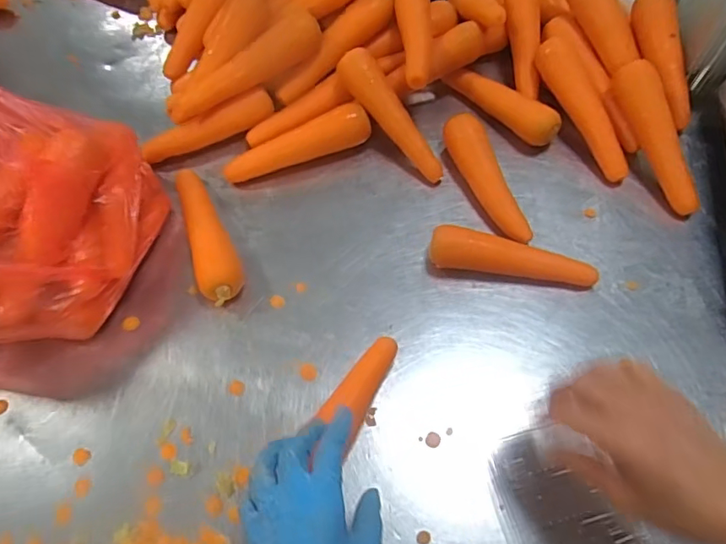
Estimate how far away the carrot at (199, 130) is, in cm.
63.2
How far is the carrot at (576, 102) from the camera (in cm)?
62.7
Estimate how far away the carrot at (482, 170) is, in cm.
60.0
